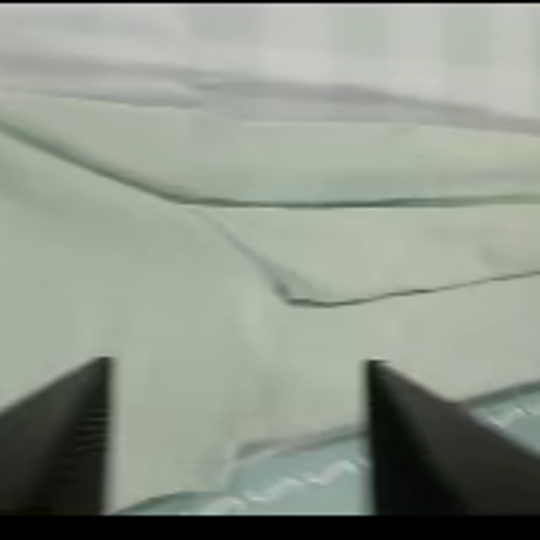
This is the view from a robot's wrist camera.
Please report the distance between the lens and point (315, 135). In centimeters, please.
~35.6 cm
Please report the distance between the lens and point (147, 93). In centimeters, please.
~30.6 cm
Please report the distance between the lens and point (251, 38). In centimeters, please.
~33.3 cm
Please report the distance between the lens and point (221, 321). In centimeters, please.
~33.1 cm
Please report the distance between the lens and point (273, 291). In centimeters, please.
~34.6 cm
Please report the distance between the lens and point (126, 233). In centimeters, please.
~30.4 cm
